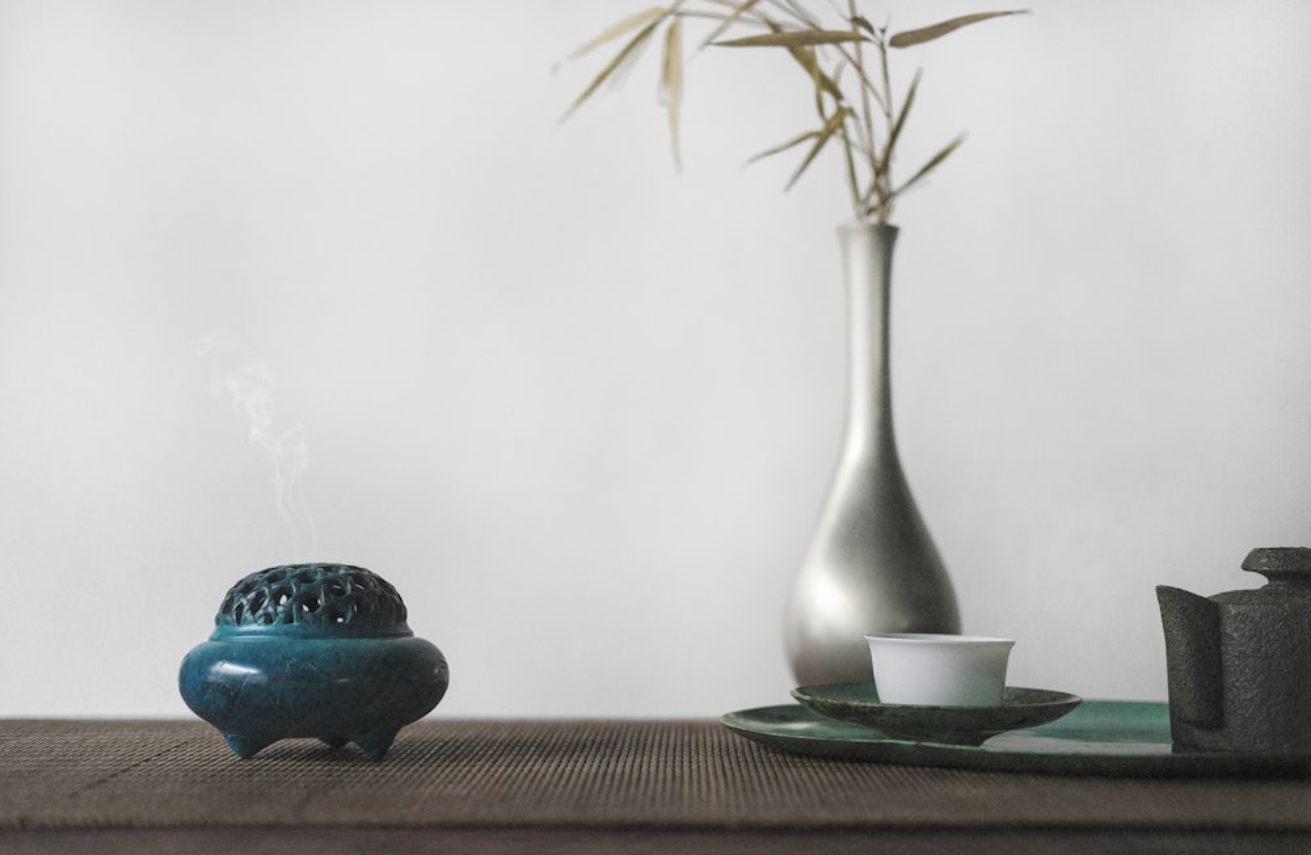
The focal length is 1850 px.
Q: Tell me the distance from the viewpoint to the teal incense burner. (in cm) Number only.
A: 73
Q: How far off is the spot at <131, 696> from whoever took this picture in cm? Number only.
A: 105
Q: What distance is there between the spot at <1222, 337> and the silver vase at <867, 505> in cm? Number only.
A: 28
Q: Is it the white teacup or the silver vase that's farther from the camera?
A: silver vase
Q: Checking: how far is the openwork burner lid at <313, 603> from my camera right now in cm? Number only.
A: 75
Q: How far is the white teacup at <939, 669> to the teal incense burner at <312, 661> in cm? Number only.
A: 25
